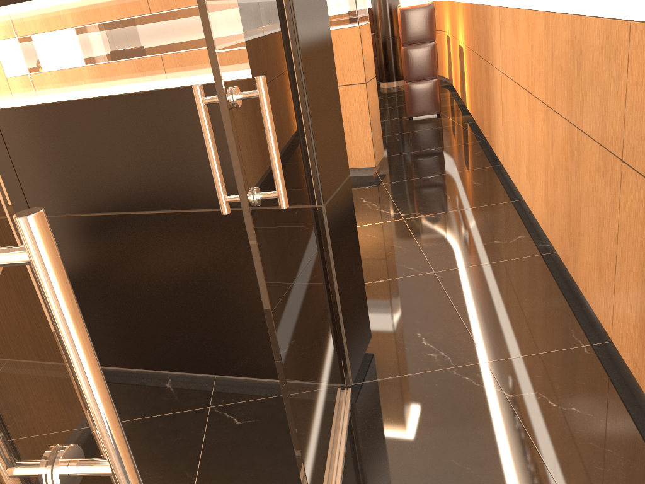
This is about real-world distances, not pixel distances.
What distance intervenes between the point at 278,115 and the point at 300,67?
0.41 m

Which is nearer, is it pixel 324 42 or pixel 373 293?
pixel 324 42

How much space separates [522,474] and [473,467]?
17cm

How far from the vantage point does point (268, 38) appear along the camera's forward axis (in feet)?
5.44

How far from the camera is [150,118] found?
2.30 m

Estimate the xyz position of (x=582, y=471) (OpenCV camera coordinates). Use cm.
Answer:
(93, 82, 200)

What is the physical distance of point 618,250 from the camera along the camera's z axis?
2.31 meters

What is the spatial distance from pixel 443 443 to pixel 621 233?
1108 mm

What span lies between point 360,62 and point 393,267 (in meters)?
2.41

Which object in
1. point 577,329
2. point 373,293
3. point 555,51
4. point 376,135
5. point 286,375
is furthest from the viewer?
point 376,135

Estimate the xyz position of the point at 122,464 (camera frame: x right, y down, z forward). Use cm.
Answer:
(-20, 22, 56)

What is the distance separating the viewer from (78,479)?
0.60 meters

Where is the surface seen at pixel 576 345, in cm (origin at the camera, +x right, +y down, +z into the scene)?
(121, 50, 267)

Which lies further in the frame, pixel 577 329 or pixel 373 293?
pixel 373 293

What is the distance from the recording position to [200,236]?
247cm

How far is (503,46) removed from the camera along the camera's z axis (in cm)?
450

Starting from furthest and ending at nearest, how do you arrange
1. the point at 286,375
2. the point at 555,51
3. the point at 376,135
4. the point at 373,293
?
the point at 376,135 > the point at 373,293 > the point at 555,51 > the point at 286,375

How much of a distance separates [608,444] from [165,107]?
2.15m

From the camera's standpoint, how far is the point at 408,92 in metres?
7.83

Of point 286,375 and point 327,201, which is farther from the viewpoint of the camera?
point 327,201

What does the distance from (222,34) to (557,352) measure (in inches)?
85.7

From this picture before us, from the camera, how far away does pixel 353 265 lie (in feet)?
8.50

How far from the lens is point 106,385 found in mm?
539
